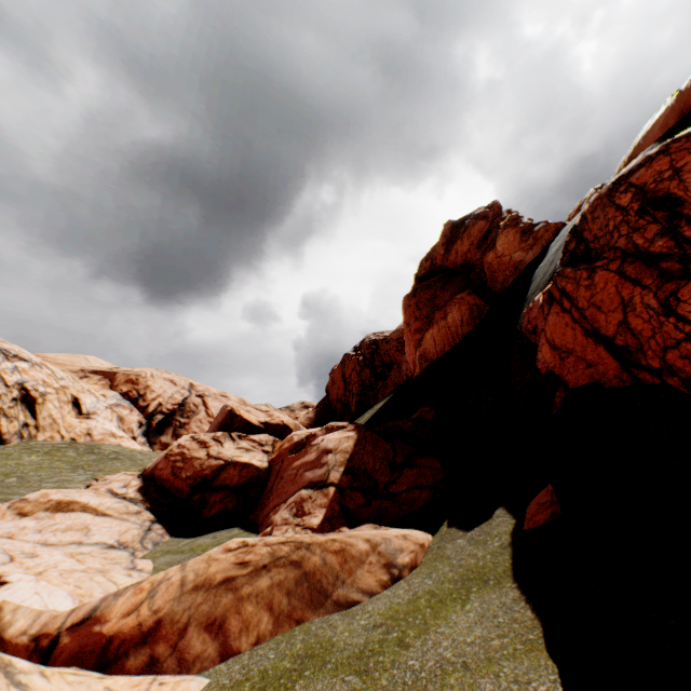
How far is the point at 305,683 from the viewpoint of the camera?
4836mm

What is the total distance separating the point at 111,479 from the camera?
55.9 feet

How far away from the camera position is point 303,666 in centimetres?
518

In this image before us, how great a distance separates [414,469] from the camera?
1209cm

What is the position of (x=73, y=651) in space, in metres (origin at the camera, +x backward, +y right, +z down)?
(-5.79, -4.55, 5.13)

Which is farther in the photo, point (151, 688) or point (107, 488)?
point (107, 488)

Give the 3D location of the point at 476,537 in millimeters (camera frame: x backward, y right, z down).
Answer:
(-7492, 2845, 4156)

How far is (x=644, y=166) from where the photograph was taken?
6891mm

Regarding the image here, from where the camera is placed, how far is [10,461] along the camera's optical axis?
82.5ft

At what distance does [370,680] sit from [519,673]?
6.20 feet

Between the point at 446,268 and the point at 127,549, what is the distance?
23.1 meters

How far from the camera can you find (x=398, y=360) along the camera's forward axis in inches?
1614

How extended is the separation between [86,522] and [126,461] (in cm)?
1952

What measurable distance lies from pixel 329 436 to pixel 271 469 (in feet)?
13.3

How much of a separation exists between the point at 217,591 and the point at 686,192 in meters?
11.2

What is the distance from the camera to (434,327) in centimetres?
2273

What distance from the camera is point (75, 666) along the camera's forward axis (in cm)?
562

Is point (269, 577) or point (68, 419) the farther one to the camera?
point (68, 419)

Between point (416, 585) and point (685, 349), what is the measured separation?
623cm

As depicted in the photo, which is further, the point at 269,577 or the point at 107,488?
the point at 107,488

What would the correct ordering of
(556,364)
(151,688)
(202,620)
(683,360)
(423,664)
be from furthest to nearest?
(556,364)
(202,620)
(683,360)
(151,688)
(423,664)

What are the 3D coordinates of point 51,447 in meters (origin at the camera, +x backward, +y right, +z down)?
(-31.25, -26.61, 9.23)

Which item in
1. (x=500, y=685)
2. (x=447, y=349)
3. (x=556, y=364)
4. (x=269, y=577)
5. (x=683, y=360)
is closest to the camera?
(x=500, y=685)
